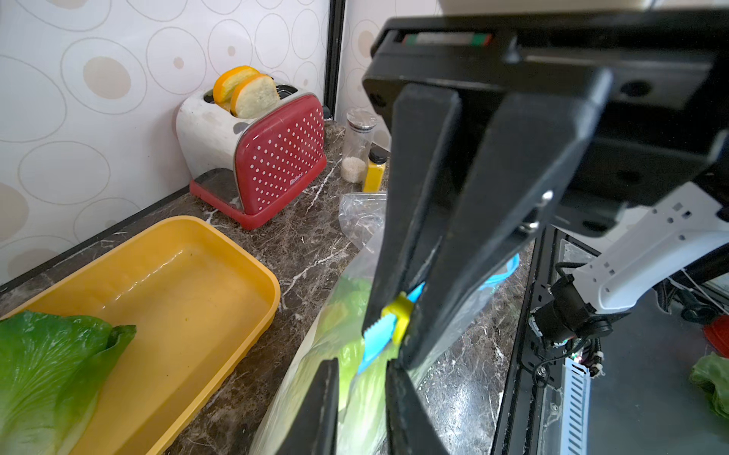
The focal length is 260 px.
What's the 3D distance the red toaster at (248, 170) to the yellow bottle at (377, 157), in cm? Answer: 27.3
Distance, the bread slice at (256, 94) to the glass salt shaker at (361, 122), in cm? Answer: 21.4
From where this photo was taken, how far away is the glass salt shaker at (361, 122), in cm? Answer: 55.5
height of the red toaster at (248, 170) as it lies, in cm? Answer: 19.2
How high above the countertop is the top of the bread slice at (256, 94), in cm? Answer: 22.7
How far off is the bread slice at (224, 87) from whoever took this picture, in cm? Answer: 42.3
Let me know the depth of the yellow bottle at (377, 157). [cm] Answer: 57.0
